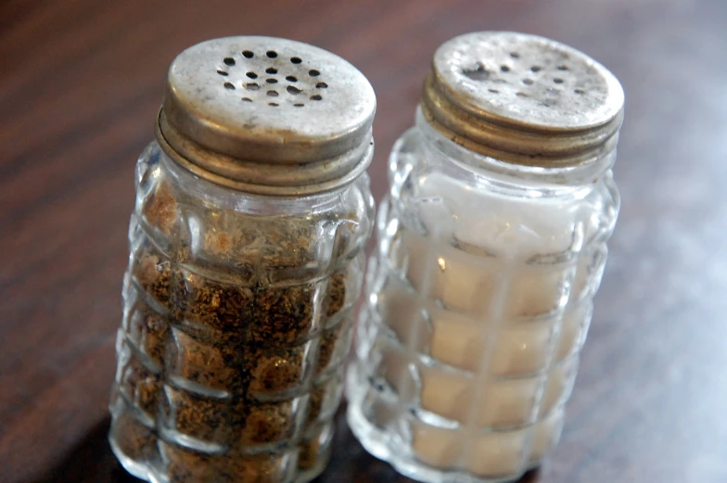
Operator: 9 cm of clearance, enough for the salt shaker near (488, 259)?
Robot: Yes
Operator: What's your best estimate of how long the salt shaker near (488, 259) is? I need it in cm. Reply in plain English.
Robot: 9.1 cm or so.
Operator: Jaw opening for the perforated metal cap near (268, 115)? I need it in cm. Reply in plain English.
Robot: 3.7 cm wide.
